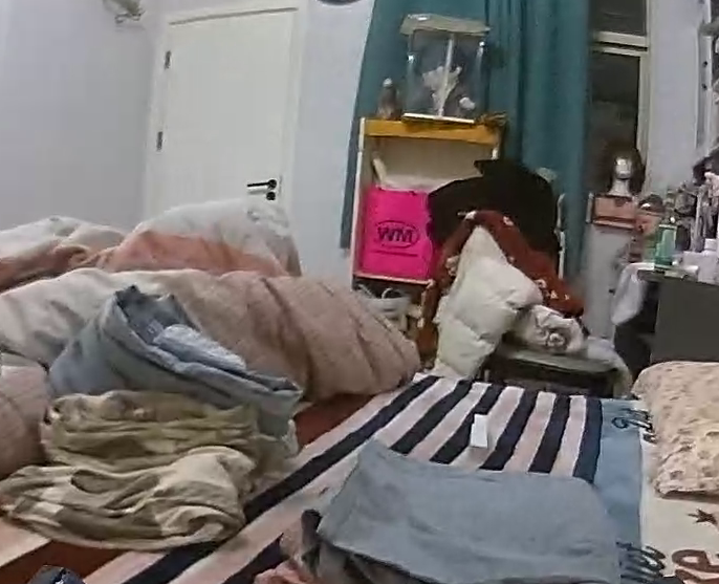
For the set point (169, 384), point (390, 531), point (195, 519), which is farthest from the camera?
point (169, 384)

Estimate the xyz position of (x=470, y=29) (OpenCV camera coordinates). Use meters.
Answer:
(0.489, -1.192, 2.715)

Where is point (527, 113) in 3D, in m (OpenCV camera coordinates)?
(0.765, -0.837, 2.836)

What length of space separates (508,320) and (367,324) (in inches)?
36.66

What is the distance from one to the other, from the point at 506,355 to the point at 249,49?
7.712ft

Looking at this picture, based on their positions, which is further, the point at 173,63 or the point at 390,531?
the point at 173,63

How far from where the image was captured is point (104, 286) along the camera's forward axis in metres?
0.815

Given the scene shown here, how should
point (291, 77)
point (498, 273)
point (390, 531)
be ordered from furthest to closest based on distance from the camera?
point (291, 77) > point (498, 273) > point (390, 531)

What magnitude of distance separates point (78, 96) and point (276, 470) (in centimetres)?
290.6

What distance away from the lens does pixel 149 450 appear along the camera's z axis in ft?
2.166

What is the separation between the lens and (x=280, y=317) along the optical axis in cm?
97.3

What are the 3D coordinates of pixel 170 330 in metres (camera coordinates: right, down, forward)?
(-0.215, 0.041, 0.713)

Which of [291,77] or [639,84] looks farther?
[291,77]

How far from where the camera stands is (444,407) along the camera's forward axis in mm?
1146

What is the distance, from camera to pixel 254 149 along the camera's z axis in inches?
134.52

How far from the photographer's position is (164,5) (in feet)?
11.608

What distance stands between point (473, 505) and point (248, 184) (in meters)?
3.082

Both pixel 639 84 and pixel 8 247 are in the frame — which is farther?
pixel 639 84

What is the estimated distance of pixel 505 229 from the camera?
6.871 ft

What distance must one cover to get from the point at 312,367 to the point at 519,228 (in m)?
1.328

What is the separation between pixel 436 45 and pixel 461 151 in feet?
1.688

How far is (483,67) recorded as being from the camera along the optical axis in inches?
111.82

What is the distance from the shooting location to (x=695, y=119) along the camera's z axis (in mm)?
2701
